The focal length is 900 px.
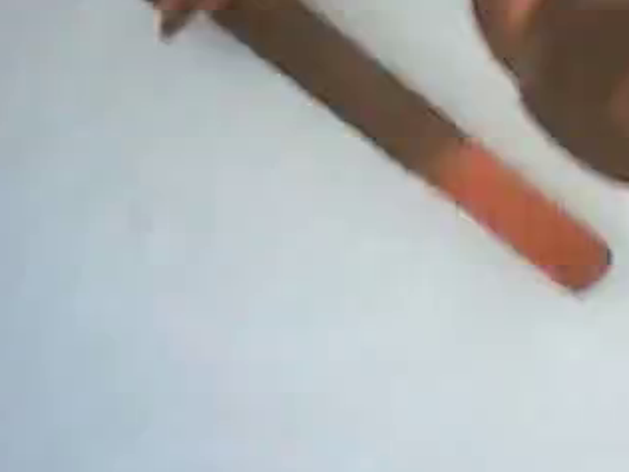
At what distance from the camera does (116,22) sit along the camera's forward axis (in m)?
0.281

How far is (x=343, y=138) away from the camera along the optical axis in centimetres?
28.0

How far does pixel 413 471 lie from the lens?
0.258 m

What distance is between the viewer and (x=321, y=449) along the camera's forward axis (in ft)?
0.872

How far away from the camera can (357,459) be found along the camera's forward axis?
26.3cm

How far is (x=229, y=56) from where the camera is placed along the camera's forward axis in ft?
0.915
